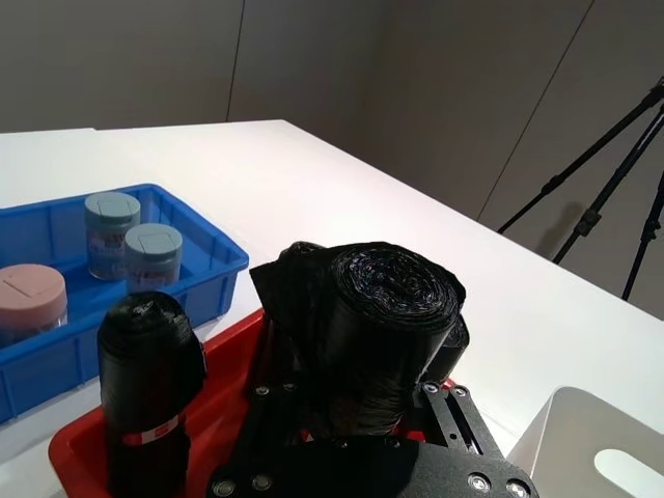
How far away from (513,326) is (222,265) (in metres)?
0.450

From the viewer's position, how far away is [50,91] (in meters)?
1.202

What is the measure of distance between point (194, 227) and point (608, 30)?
101.41 inches

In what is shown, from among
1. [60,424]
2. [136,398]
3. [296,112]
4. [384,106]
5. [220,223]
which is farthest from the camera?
[384,106]

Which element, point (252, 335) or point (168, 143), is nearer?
point (252, 335)

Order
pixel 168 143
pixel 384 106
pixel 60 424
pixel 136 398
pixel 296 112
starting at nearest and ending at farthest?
pixel 136 398
pixel 60 424
pixel 168 143
pixel 296 112
pixel 384 106

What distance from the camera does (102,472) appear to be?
0.258m

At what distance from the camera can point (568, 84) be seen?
2.285 meters

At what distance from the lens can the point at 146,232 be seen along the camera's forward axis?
39.9 centimetres

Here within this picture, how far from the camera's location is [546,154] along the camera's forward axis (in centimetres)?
247.3

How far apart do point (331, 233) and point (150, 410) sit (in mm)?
501

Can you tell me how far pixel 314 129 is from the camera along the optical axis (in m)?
2.232

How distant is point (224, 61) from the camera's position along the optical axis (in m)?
1.599

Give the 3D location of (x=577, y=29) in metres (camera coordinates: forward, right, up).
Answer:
(2.158, 1.302, 1.190)

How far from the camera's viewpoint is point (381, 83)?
2.740 m

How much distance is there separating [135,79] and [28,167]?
3.032 ft

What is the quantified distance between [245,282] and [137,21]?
47.76 inches

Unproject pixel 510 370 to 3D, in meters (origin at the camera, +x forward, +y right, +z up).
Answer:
(0.542, 0.237, -0.159)

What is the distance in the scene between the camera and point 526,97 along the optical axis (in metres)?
2.387

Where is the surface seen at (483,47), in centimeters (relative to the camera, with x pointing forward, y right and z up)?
(237.0, 88.0, 120.1)

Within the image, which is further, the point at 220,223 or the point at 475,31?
the point at 475,31

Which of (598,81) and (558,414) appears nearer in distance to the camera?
(558,414)

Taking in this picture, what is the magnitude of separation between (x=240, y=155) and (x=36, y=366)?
24.73 inches
